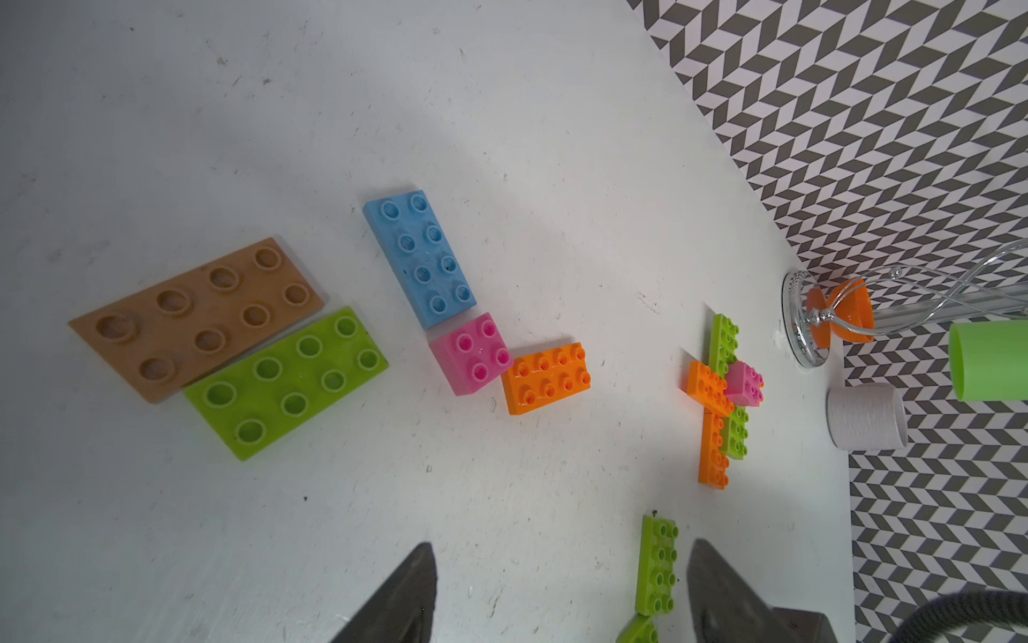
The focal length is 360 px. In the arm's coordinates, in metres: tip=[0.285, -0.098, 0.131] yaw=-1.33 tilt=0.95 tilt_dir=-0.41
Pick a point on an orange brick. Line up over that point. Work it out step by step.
Orange brick: pixel (549, 377)
Spot straight below the gripper: (395, 492)
Offset right in the picture ≈ 0.090 m
Offset up in the picture ≈ 0.060 m
Picture right, in the arm's axes = (cos(yaw), sin(yaw)) = (cos(-1.33), sin(-1.33)) = (0.238, -0.971)
Picture up, in the arm's axes = (-sin(yaw), cos(yaw)) = (0.971, 0.238)
Move = offset right × picture right + offset up × picture up = 0.090 × (0.238, -0.971) + 0.060 × (0.971, 0.238) = (0.080, -0.073) m
Target = tip + move = (0.285, -0.098) + (0.080, -0.073) = (0.365, -0.171) m
Distance to move = √(0.080² + (-0.073)²) = 0.108 m
Lined up to begin with (within 0.02 m)? 0.108 ≥ 0.02, so no
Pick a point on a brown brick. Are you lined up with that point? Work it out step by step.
Brown brick: pixel (195, 317)
Spot straight below the gripper: (395, 492)
Offset right in the picture ≈ -0.084 m
Offset up in the picture ≈ 0.068 m
Picture right, in the arm's axes = (cos(yaw), sin(yaw)) = (cos(-1.33), sin(-1.33)) = (0.238, -0.971)
Picture up, in the arm's axes = (-sin(yaw), cos(yaw)) = (0.971, 0.238)
Move = offset right × picture right + offset up × picture up = -0.084 × (0.238, -0.971) + 0.068 × (0.971, 0.238) = (0.046, 0.098) m
Target = tip + move = (0.285, -0.098) + (0.046, 0.098) = (0.331, 0.000) m
Distance to move = √(0.046² + 0.098²) = 0.108 m
Lined up (within 0.02 m)? 0.108 ≥ 0.02, so no
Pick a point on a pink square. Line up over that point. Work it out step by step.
Pink square: pixel (470, 353)
Spot straight below the gripper: (395, 492)
Offset right in the picture ≈ 0.028 m
Offset up in the picture ≈ 0.067 m
Picture right, in the arm's axes = (cos(yaw), sin(yaw)) = (cos(-1.33), sin(-1.33)) = (0.238, -0.971)
Picture up, in the arm's axes = (-sin(yaw), cos(yaw)) = (0.971, 0.238)
Move = offset right × picture right + offset up × picture up = 0.028 × (0.238, -0.971) + 0.067 × (0.971, 0.238) = (0.072, -0.011) m
Target = tip + move = (0.285, -0.098) + (0.072, -0.011) = (0.357, -0.109) m
Distance to move = √(0.072² + (-0.011)²) = 0.073 m
Lined up to begin with (within 0.02 m)? 0.073 ≥ 0.02, so no
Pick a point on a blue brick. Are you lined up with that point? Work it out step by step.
Blue brick: pixel (420, 259)
Spot straight below the gripper: (395, 492)
Offset right in the picture ≈ -0.001 m
Offset up in the picture ≈ 0.114 m
Picture right, in the arm's axes = (cos(yaw), sin(yaw)) = (cos(-1.33), sin(-1.33)) = (0.238, -0.971)
Picture up, in the arm's axes = (-sin(yaw), cos(yaw)) = (0.971, 0.238)
Move = offset right × picture right + offset up × picture up = -0.001 × (0.238, -0.971) + 0.114 × (0.971, 0.238) = (0.110, 0.028) m
Target = tip + move = (0.285, -0.098) + (0.110, 0.028) = (0.395, -0.070) m
Distance to move = √(0.110² + 0.028²) = 0.114 m
Lined up (within 0.02 m)? 0.114 ≥ 0.02, so no
